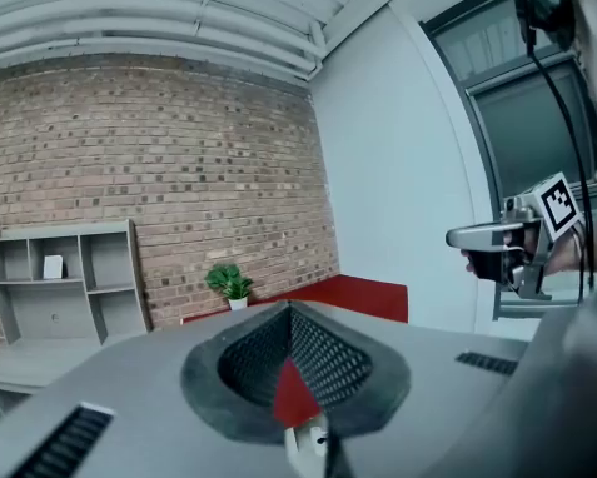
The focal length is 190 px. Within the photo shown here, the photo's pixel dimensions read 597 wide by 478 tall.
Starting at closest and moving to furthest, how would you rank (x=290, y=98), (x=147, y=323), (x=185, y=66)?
(x=147, y=323), (x=185, y=66), (x=290, y=98)

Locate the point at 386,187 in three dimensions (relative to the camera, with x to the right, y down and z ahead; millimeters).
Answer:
(607, -342, 1208)

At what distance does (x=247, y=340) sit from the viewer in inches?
3.02

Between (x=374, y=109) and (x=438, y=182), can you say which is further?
(x=374, y=109)

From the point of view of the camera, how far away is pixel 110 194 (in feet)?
2.376

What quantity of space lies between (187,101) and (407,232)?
1.701 metres

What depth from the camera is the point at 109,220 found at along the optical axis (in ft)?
2.397

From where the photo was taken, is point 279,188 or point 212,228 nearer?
point 212,228

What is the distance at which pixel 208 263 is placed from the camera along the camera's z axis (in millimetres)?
1063

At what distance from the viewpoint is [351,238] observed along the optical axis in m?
1.533

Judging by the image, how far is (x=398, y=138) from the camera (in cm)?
105.6

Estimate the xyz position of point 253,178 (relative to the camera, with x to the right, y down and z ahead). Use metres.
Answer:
(-0.312, -0.418, 1.232)

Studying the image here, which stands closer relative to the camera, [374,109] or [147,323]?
[147,323]

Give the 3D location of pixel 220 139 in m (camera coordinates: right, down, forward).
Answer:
(-0.520, -0.661, 1.085)

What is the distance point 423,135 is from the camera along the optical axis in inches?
36.43

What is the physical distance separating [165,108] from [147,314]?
1.262m

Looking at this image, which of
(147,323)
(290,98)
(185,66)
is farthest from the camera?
(290,98)

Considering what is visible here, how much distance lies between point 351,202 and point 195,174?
1.157 metres

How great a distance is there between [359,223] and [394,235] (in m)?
0.302

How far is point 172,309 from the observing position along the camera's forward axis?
936mm

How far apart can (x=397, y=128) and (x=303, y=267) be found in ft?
3.936

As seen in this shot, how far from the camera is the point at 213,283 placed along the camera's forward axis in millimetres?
1003

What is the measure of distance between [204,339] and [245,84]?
1.733 m
